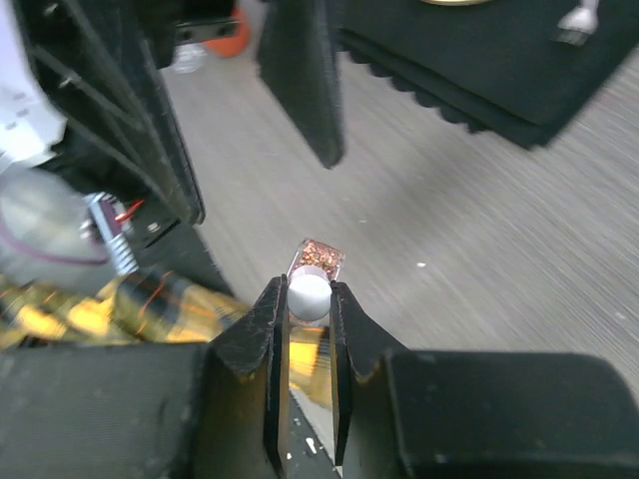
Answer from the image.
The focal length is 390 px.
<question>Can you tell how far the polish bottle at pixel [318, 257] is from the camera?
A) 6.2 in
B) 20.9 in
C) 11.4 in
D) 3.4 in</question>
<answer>A</answer>
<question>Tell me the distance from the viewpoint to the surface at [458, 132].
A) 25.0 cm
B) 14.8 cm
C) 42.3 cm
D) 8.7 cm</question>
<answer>C</answer>
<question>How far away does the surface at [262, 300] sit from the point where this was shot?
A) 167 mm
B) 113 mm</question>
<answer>B</answer>
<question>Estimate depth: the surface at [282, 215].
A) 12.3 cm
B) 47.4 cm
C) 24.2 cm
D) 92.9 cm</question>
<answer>B</answer>
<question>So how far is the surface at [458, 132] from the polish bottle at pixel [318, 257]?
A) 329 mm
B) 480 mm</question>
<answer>A</answer>
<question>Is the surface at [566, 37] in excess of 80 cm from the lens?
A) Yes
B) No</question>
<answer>B</answer>
